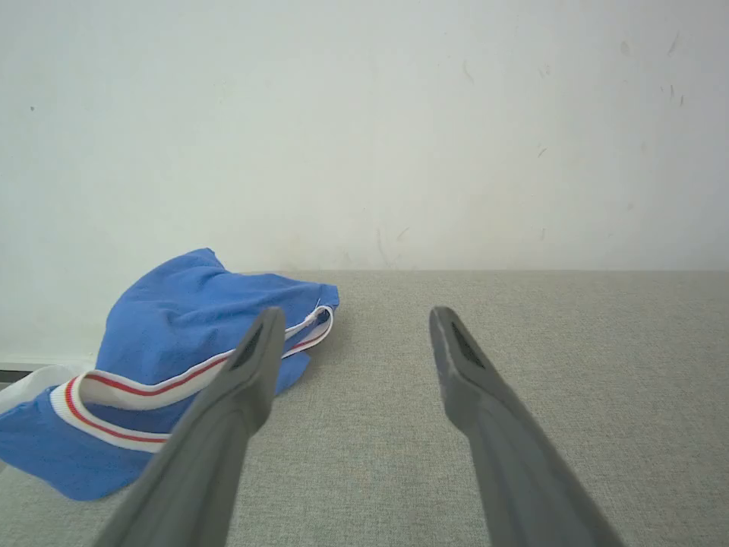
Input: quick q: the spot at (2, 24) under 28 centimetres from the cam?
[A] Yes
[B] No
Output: [B] No
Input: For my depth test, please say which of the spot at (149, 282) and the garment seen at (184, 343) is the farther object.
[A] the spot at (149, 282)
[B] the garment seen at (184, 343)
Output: [A] the spot at (149, 282)
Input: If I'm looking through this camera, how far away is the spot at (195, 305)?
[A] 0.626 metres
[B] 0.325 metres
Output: [B] 0.325 metres
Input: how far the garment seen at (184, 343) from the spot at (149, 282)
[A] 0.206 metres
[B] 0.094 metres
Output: [B] 0.094 metres
